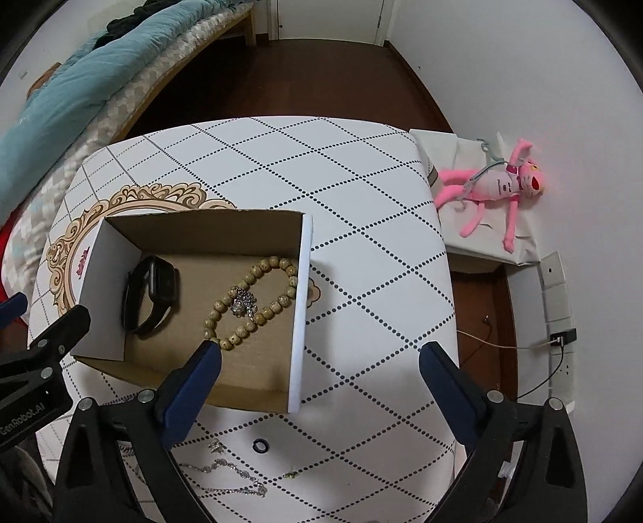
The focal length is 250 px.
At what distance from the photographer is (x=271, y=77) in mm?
1051

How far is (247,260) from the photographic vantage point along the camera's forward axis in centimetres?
21.3

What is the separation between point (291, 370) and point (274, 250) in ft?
0.35

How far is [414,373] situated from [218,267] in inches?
7.70

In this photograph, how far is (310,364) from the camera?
0.19 m

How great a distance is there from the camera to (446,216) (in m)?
0.54

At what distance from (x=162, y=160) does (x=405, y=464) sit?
0.43 m

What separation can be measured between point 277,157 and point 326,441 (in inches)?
11.35

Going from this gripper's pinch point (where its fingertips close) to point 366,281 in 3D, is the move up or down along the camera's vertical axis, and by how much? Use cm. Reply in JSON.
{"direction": "up", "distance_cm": 2.9}

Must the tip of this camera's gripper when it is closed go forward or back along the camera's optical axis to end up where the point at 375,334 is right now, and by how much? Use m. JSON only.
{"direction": "forward", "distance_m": 0.071}

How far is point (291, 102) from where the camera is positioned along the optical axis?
0.96m

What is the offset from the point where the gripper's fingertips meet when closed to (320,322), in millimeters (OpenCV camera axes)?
(0, 4, 73)

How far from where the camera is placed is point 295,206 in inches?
9.33

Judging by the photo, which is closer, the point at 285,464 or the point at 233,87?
the point at 285,464

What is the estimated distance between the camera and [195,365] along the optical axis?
0.08m

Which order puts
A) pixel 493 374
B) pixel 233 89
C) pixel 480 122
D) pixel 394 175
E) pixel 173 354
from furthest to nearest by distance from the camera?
pixel 233 89 → pixel 480 122 → pixel 493 374 → pixel 394 175 → pixel 173 354

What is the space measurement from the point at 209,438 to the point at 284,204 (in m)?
0.23

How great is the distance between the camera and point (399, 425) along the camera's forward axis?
0.17 meters

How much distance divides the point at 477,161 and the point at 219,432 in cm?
87.5

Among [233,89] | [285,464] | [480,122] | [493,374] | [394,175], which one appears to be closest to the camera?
[285,464]

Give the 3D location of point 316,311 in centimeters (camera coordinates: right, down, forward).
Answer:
(-0.3, 3.1, 20.5)

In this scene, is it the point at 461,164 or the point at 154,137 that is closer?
the point at 154,137

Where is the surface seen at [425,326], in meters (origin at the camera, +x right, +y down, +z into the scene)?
(0.094, 0.047, 0.204)

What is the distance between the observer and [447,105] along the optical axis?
83.6cm

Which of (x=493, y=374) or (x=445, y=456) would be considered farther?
(x=493, y=374)

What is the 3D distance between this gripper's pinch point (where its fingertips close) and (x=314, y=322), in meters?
0.07

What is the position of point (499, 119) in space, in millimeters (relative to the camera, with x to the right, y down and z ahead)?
(602, -514, 541)
